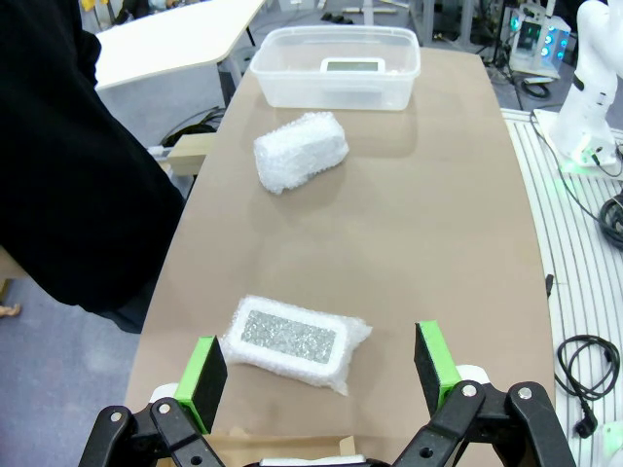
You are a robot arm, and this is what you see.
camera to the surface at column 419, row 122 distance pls 64.9 cm
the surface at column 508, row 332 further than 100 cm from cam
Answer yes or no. No
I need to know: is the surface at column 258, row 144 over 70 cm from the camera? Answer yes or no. No
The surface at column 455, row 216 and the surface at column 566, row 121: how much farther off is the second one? 15.7 cm
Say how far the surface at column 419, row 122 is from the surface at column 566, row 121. 42.7 cm
